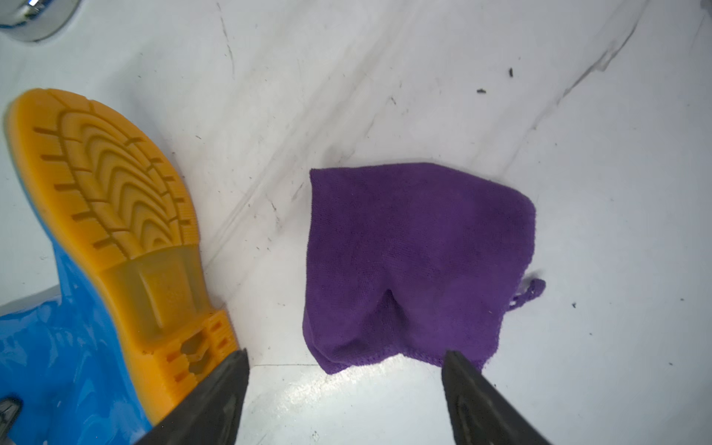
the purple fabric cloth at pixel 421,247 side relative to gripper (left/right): Right.
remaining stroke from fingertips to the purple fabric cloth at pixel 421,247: 6.6 cm.
